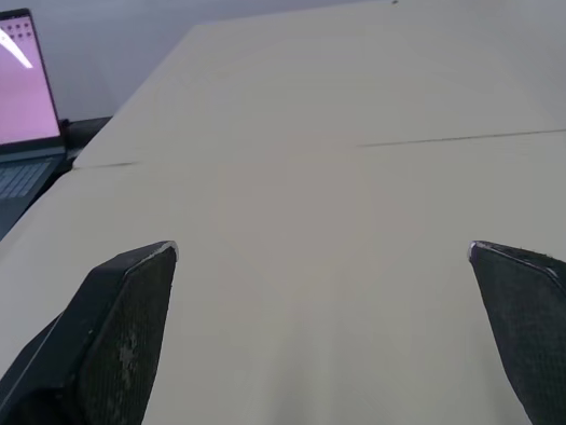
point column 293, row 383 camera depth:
0.163 meters
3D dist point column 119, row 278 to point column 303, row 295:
0.133 meters
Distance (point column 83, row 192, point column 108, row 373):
0.279 meters
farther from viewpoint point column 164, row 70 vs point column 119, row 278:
point column 164, row 70
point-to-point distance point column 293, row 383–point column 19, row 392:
0.122 meters
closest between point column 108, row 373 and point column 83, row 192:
point column 108, row 373
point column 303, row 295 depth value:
0.196 meters
